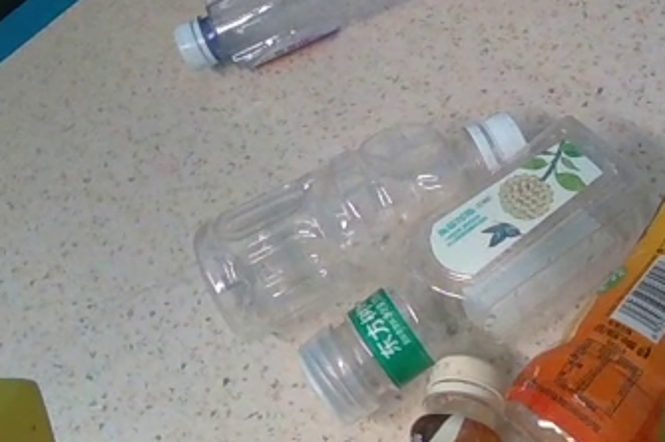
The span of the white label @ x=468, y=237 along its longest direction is 7.6 cm.
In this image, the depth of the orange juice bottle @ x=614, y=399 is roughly 26.1 cm.
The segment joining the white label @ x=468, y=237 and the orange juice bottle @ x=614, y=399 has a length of 8.9 cm.
